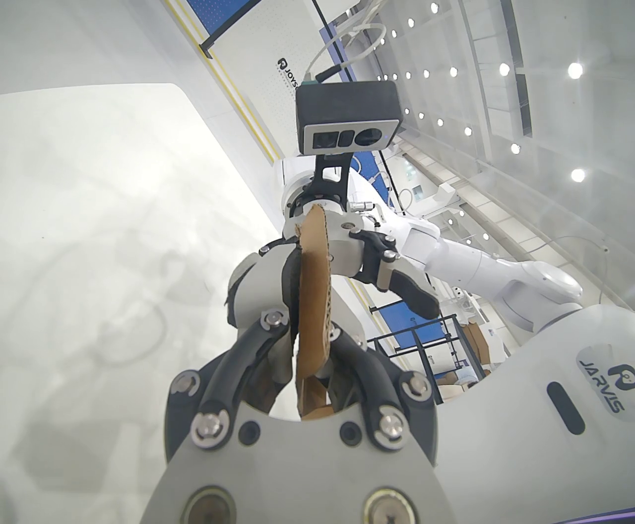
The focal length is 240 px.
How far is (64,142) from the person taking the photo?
235mm

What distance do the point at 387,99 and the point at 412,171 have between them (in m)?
6.781

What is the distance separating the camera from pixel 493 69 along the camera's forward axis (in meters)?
3.562

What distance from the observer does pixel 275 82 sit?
2383 mm

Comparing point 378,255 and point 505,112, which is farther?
point 505,112

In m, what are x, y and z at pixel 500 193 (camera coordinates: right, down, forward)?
(4.028, -1.482, 4.660)

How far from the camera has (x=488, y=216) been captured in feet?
15.790

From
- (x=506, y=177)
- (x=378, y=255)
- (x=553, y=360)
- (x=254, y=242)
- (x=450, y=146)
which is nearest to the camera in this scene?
(x=378, y=255)

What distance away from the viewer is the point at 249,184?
2087 mm

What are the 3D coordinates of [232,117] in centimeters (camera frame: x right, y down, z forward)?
(-70.2, -147.6, 231.4)

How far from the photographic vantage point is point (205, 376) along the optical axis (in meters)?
0.075

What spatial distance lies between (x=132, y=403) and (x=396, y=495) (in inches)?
10.18

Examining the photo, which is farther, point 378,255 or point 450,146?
point 450,146

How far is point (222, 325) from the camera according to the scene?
0.361 meters

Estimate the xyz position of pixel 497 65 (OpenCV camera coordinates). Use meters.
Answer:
(3.125, -3.237, 3.470)

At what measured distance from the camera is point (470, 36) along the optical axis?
3.578m

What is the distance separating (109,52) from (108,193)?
5.350 feet

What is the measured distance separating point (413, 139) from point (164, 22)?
5.955 metres

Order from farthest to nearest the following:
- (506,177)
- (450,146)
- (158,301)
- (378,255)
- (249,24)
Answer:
(450,146) > (506,177) > (249,24) > (158,301) > (378,255)

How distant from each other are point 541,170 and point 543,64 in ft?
5.365

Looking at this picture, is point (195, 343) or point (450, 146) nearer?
point (195, 343)

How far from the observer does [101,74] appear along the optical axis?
1.069 metres

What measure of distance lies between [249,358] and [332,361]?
0.030 meters
